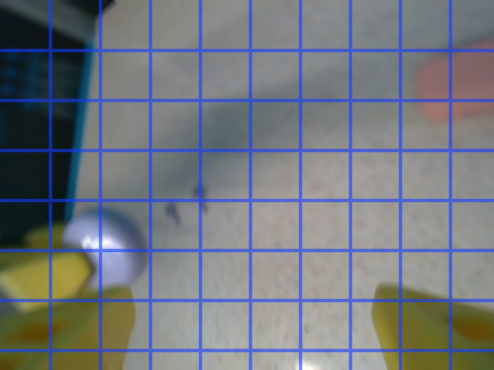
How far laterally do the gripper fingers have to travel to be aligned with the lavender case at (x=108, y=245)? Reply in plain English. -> Close to 0.075 m left.
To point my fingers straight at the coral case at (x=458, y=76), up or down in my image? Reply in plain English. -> Direction: up.
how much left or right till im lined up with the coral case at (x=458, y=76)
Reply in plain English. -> 0.128 m right or so.
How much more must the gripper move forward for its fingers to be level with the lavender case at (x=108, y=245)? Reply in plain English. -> About 0.059 m.
